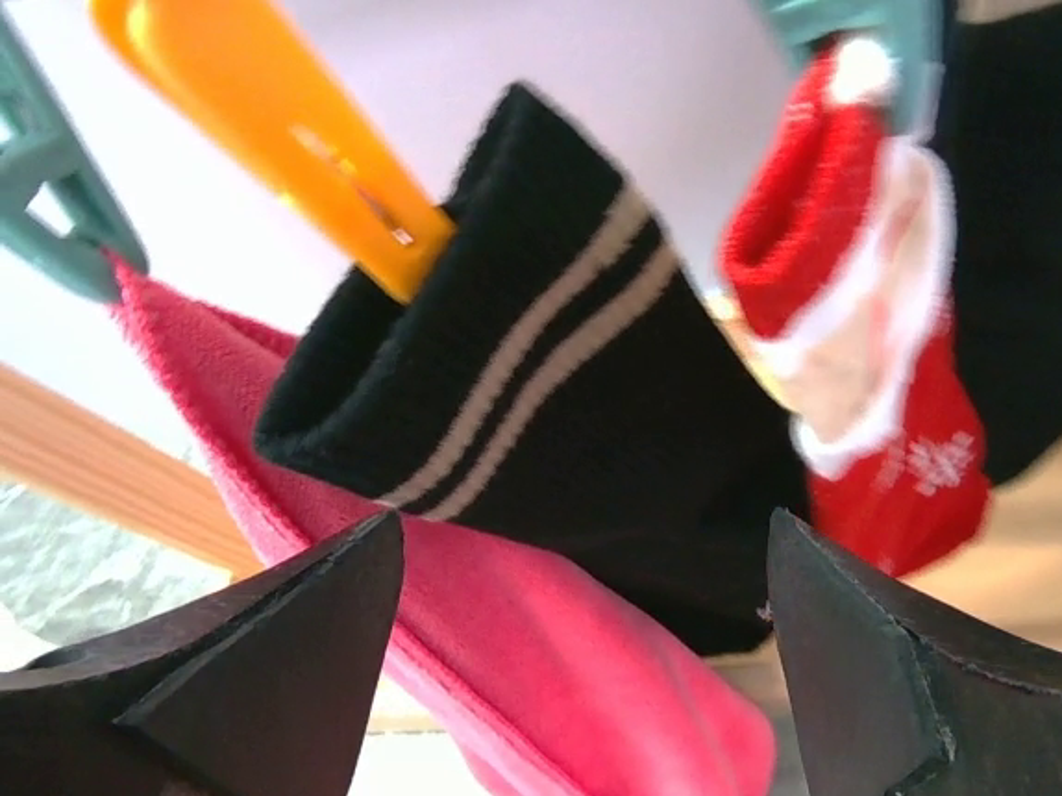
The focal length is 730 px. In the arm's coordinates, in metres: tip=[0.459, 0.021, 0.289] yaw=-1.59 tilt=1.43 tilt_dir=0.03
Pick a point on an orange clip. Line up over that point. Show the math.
Orange clip: pixel (278, 130)
Where the gripper would land: (784, 742)
Offset right in the picture ≈ -0.010 m
Offset up in the picture ≈ 0.026 m
Picture right, in the arm's axes = (cos(yaw), sin(yaw)) = (cos(-1.59), sin(-1.59)) = (-0.019, -1.000)
Picture up, in the arm's axes = (-sin(yaw), cos(yaw)) = (1.000, -0.019)
Move = offset right * picture right + offset up * picture up = -0.010 * (-0.019, -1.000) + 0.026 * (1.000, -0.019) = (0.026, 0.010) m
Goal = tip + move = (0.459, 0.021) + (0.026, 0.010) = (0.485, 0.031) m
Distance to move = sqrt(0.026^2 + 0.010^2) = 0.028 m
Already lined up (within 0.02 m)? 0.028 >= 0.02, so no
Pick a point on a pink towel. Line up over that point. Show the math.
Pink towel: pixel (611, 722)
Where the gripper would land: (784, 742)
Offset right in the picture ≈ -0.042 m
Offset up in the picture ≈ -0.012 m, after correcting for the viewing angle (in raw pixels, the point is above the landing spot)
Picture right, in the arm's axes = (cos(yaw), sin(yaw)) = (cos(-1.59), sin(-1.59)) = (-0.019, -1.000)
Picture up, in the arm's axes = (-sin(yaw), cos(yaw)) = (1.000, -0.019)
Move = offset right * picture right + offset up * picture up = -0.042 * (-0.019, -1.000) + (-0.012) * (1.000, -0.019) = (-0.011, 0.042) m
Goal = tip + move = (0.459, 0.021) + (-0.011, 0.042) = (0.448, 0.063) m
Distance to move = sqrt((-0.011)^2 + 0.042^2) = 0.043 m
Already lined up (within 0.02 m)? 0.043 >= 0.02, so no
